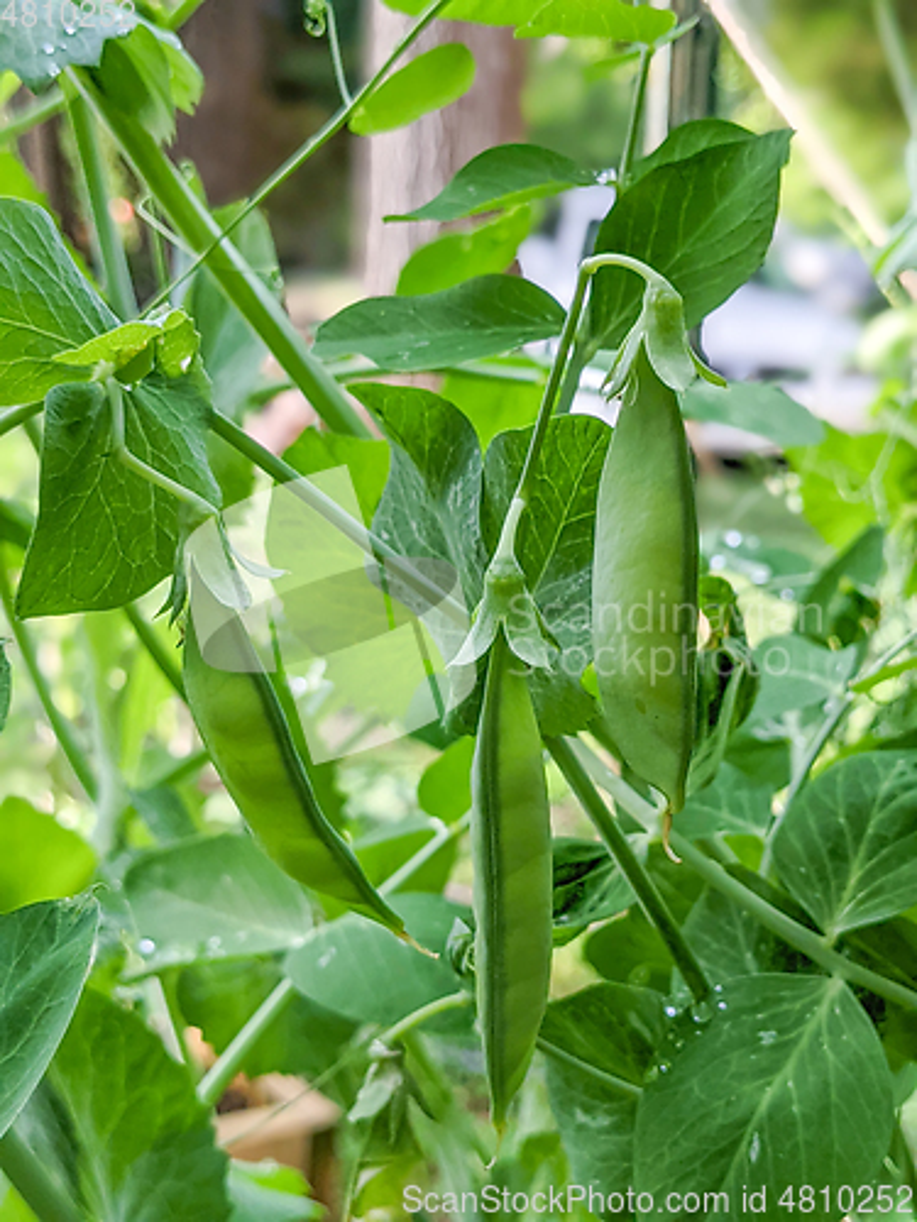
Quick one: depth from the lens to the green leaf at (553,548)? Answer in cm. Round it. 24 centimetres.
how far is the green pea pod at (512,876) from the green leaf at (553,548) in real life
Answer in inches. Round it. 2 inches.
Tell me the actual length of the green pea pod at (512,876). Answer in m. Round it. 0.07 metres.
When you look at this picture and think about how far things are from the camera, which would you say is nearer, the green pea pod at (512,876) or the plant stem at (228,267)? The green pea pod.
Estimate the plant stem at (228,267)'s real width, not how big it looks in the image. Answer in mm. 6 millimetres.
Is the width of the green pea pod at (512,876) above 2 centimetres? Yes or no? No.
